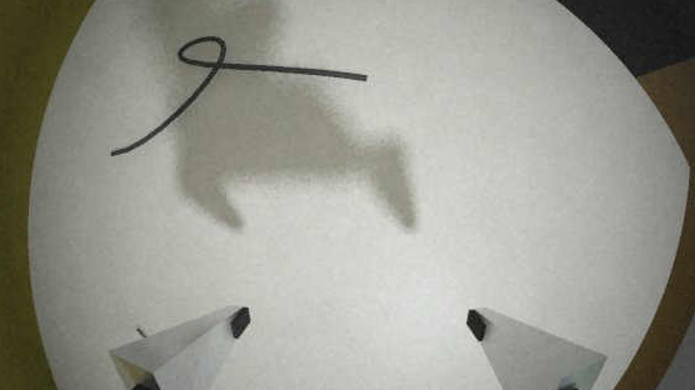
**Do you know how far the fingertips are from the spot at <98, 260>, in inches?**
10.6 inches.

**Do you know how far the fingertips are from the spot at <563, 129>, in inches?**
8.5 inches.

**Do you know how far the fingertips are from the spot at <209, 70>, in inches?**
7.8 inches.

